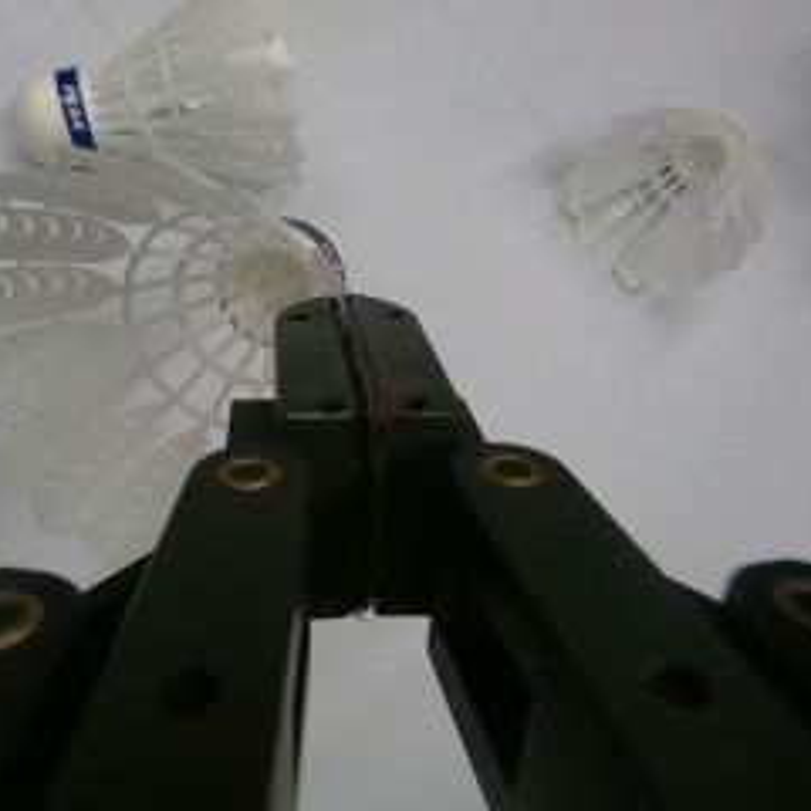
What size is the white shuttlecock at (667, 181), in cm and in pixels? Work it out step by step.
Actual size ≈ 6.2 cm
Opposite edges: (667, 109), (667, 288)
Apparent size = 288 − 109 = 179 px
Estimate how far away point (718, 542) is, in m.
0.25
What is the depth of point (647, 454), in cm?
25.4
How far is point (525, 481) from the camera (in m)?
0.08
